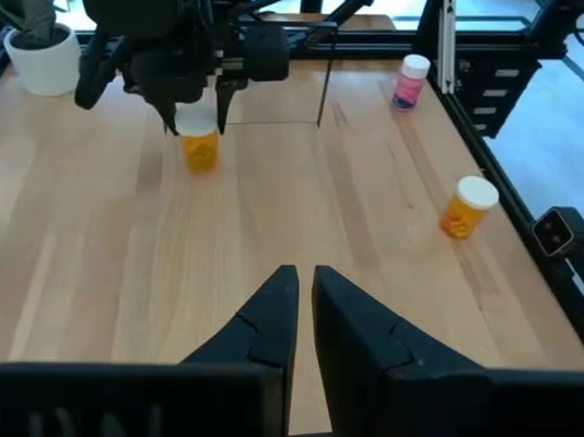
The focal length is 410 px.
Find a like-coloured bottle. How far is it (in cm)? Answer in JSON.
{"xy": [468, 207], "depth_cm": 45.7}
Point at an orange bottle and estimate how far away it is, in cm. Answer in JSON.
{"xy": [199, 147], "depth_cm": 45.7}
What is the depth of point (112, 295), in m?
0.42
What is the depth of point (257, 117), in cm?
63.0
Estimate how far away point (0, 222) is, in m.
0.48
